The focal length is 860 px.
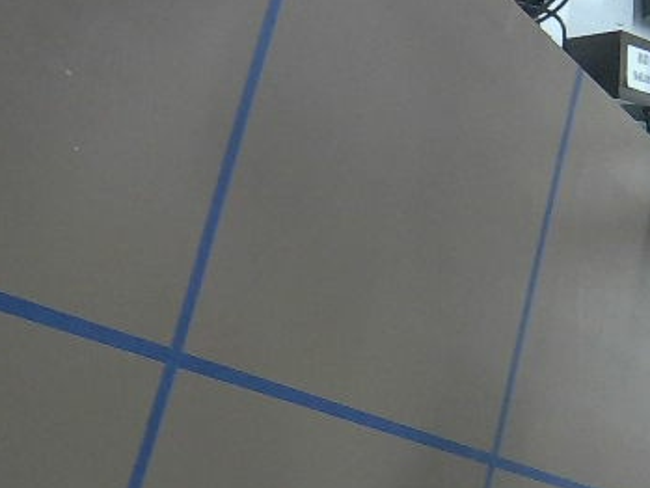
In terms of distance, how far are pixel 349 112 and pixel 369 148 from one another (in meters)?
0.035

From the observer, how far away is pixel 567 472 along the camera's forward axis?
91.2 cm

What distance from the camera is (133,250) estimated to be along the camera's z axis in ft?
1.674

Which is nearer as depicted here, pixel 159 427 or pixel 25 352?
pixel 25 352

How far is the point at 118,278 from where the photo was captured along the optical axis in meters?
0.503

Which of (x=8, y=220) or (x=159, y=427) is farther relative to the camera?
(x=159, y=427)

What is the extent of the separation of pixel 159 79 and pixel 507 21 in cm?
39.4

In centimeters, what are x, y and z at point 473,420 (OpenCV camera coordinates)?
(12.9, 15.5, 78.4)

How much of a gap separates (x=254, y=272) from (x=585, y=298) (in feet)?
1.521

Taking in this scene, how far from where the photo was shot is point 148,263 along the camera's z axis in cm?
51.9

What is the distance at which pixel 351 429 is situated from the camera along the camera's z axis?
2.180ft

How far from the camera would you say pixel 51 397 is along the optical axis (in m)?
0.473

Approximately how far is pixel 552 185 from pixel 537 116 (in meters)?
0.071

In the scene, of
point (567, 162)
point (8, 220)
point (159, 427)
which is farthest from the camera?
point (567, 162)

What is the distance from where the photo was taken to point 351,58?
647 millimetres

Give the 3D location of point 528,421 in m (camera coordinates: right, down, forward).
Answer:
(0.190, 0.169, 0.852)

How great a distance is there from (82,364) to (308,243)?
19.8 cm

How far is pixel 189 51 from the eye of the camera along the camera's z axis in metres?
0.535

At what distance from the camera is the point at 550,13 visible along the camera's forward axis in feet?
3.165

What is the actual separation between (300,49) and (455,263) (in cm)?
24.7

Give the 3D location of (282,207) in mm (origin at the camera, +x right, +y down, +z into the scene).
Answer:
(-30, -25, 601)

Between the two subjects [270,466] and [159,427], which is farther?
[270,466]

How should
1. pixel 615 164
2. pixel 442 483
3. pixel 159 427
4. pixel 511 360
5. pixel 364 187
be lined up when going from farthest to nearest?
pixel 615 164
pixel 511 360
pixel 442 483
pixel 364 187
pixel 159 427
